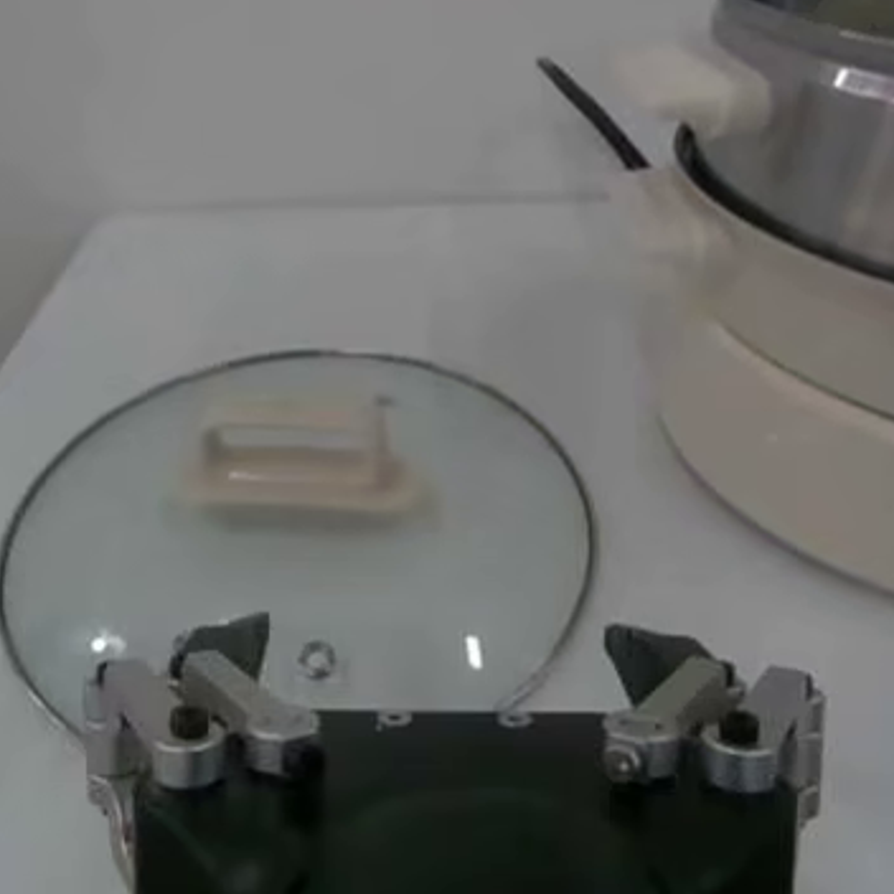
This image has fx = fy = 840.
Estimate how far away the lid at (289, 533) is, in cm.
40.6
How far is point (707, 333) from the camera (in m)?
0.376
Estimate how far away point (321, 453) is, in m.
0.391
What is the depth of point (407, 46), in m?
0.611
